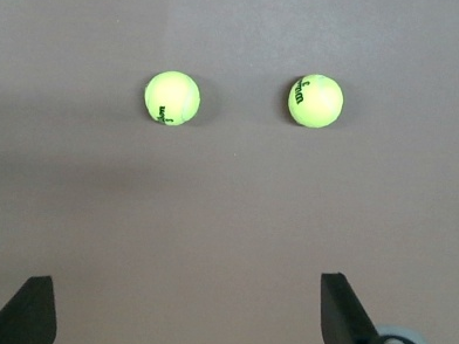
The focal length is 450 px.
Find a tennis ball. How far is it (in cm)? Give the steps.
Location: (172, 93)
Edges: (144, 98), (199, 98)
Apparent size = 199 - 144 = 55 px
Physical size: about 6.6 cm
Depth = focal length * physical size / apparent size = 450 * 6.6 / 55 = 54.0 cm
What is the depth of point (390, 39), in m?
0.598
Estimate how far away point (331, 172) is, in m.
0.619
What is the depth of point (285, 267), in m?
0.633
